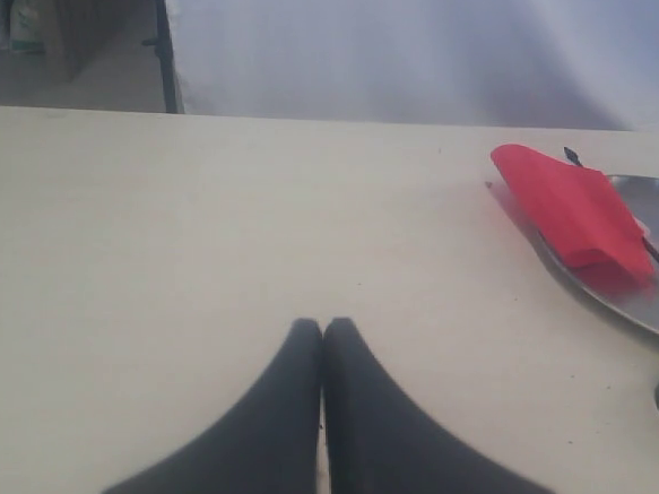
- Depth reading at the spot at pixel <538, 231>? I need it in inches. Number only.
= 18.8
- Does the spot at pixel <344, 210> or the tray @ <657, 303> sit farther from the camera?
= spot at pixel <344, 210>
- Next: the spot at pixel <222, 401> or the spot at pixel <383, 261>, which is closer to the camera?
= spot at pixel <222, 401>
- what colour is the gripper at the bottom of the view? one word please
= black
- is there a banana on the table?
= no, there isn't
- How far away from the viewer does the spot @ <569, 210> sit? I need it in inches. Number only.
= 17.8
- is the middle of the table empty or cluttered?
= it's empty
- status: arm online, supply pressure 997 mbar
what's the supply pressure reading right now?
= the supply pressure is 997 mbar.
